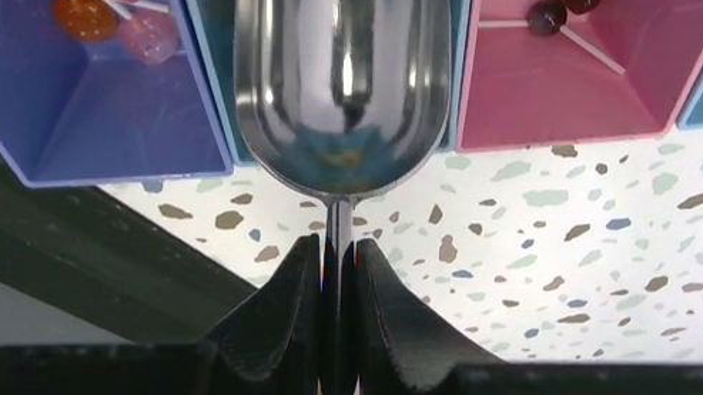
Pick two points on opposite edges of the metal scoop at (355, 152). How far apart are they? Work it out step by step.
True size ≈ 4.3 cm
Endpoints: (253, 152), (429, 152)
Size in the image = 429 - 253 = 176 px
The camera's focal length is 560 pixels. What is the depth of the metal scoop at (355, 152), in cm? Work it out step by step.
Depth = focal length · true size / size in the image = 560 · 4.3 / 176 = 13.7 cm
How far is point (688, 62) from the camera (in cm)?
17.1
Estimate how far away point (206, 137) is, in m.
0.205
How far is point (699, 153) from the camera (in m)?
0.305
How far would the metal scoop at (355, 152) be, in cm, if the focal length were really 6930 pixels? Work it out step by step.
Depth = focal length · true size / size in the image = 6930 · 4.3 / 176 = 169.3 cm
